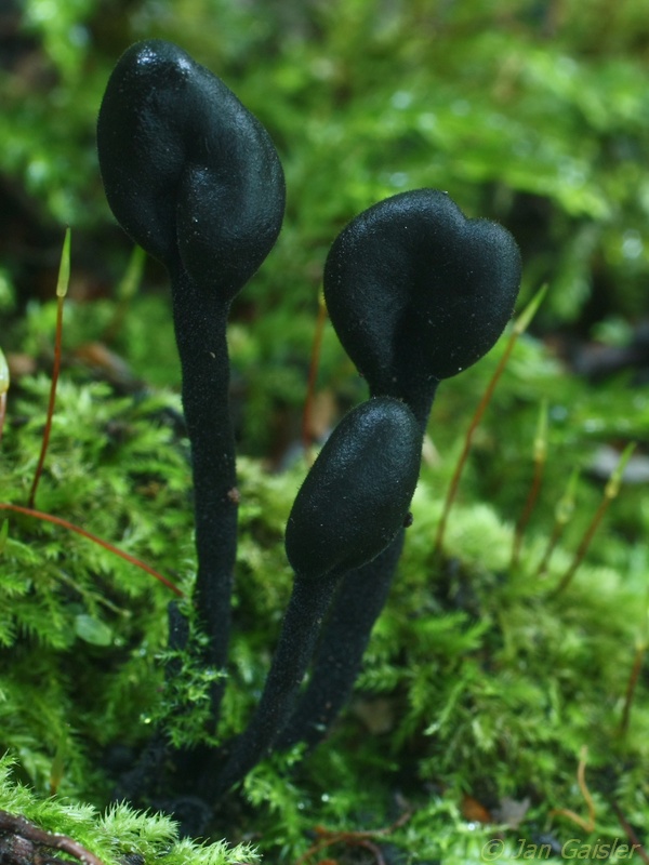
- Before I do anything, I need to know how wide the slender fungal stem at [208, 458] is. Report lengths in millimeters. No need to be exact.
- ~3 millimetres
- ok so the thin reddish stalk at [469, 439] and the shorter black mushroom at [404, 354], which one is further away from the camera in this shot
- The thin reddish stalk
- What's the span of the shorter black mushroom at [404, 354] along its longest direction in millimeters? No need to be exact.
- ~37 millimetres
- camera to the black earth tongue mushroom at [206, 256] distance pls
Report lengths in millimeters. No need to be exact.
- ~76 millimetres
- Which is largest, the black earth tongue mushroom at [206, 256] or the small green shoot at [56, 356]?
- The black earth tongue mushroom
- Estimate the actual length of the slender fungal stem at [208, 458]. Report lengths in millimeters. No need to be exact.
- ~31 millimetres
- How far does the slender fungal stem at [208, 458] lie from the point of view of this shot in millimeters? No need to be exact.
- ~87 millimetres
